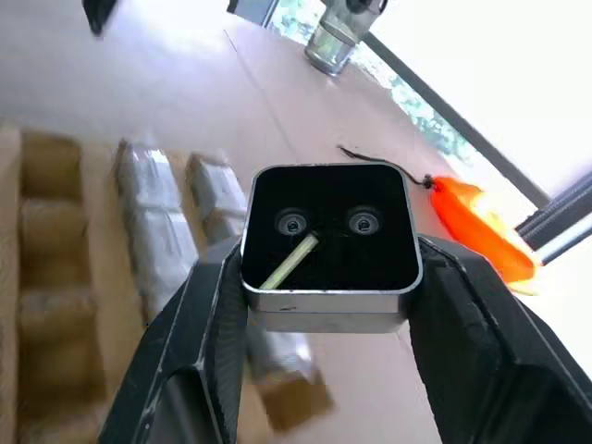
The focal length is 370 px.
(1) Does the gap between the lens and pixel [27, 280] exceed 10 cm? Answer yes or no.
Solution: yes
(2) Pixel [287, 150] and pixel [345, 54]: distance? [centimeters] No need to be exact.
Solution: 33
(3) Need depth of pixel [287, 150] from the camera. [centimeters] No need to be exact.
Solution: 38
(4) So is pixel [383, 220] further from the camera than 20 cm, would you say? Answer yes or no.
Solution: no
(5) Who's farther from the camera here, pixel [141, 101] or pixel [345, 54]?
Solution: pixel [345, 54]
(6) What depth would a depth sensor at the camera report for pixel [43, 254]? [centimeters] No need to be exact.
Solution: 16
